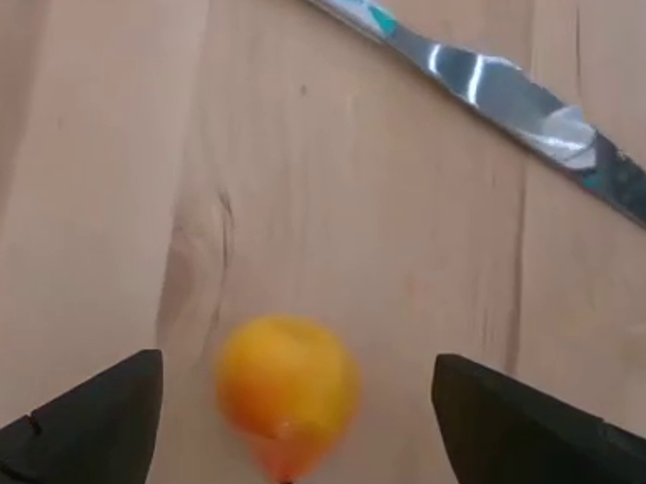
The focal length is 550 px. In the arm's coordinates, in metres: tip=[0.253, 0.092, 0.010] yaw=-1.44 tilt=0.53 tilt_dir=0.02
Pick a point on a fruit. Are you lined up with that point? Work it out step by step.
Fruit: at (287, 373)
Going straight down, the gripper lands at: (313, 372)
Error right in the image ~ -0.005 m
Error up in the image ~ 0.001 m
Image right, in the arm's axes = (cos(yaw), sin(yaw)) = (cos(-1.44), sin(-1.44)) = (0.130, -0.991)
Image up, in the arm's axes = (-sin(yaw), cos(yaw)) = (0.991, 0.130)
Move = error right * image right + error up * image up = -0.005 * (0.130, -0.991) + 0.001 * (0.991, 0.130) = (0.000, 0.005) m
Goal = tip + move = (0.253, 0.092) + (0.000, 0.005) = (0.253, 0.097) m
Distance to move = sqrt(0.000**2 + 0.005**2) = 0.005 m
Lined up (within 0.02 m)? 0.005 < 0.02, so yes
